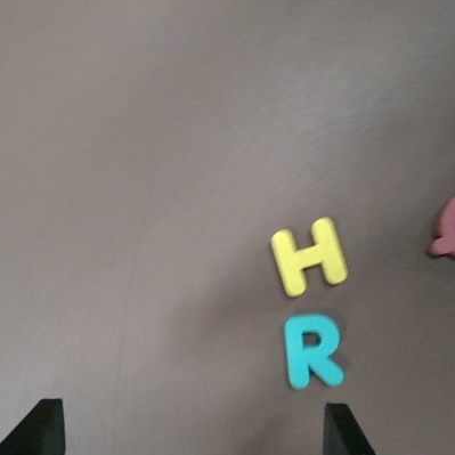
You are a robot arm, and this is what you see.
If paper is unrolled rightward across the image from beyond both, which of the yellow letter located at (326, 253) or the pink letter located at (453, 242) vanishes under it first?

The yellow letter

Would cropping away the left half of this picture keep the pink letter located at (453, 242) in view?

Yes

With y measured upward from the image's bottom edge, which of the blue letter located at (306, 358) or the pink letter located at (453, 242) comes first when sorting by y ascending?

The blue letter

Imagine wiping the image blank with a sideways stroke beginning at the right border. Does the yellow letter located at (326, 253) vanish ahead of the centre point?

Yes

